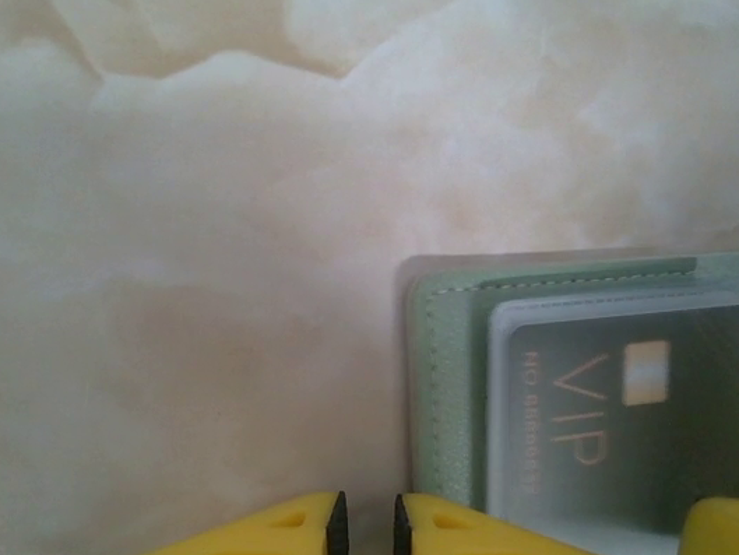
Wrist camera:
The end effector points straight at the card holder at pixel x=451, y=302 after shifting 0.013 meters to the right and 0.034 meters up.
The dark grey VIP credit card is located 0.050 meters from the end effector's fingertips.
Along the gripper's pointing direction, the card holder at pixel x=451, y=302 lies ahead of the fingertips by 0.015 meters.
